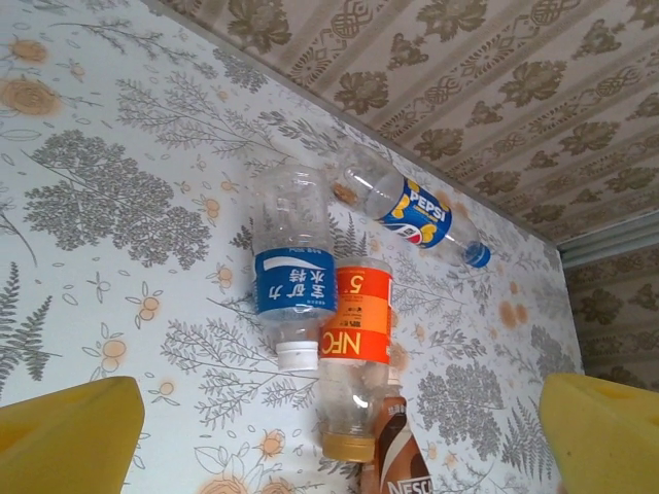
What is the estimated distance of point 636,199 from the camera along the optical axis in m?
0.652

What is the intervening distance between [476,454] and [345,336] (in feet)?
0.799

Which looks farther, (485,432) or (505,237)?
(505,237)

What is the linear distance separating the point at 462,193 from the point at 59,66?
50.1cm

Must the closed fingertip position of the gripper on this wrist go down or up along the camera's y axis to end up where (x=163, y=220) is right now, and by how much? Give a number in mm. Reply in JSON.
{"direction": "up", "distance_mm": 55}

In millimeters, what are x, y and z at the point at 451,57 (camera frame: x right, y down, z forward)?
(129, -208, 435)

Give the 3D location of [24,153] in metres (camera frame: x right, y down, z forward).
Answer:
(-0.203, -0.062, 0.261)

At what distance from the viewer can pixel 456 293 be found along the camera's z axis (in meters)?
0.506

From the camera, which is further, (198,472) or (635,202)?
(635,202)

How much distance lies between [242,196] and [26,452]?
0.306 metres

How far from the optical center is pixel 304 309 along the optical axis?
28.7 cm

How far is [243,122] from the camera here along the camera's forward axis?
38.3 centimetres

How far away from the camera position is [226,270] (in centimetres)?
32.3

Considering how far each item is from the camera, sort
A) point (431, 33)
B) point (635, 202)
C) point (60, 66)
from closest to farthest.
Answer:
point (60, 66), point (431, 33), point (635, 202)

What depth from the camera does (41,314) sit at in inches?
9.41

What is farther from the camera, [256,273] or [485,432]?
[485,432]

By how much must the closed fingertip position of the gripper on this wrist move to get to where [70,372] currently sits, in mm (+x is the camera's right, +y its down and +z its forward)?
(-160, 41, 145)

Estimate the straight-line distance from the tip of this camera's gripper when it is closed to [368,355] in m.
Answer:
0.223

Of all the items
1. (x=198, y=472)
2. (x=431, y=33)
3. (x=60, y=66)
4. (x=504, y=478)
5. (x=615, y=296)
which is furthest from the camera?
(x=615, y=296)

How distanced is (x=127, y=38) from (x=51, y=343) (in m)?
0.253

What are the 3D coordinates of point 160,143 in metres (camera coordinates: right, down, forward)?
(-0.140, -0.084, 0.323)

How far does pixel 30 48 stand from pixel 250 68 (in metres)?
0.189

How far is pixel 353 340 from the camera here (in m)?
0.312

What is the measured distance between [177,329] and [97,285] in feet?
0.198

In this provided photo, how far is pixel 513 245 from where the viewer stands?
0.641 m

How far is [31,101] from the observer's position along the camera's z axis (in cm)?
27.4

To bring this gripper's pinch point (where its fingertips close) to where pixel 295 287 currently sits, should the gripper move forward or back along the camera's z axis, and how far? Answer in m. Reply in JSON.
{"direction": "forward", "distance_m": 0.194}
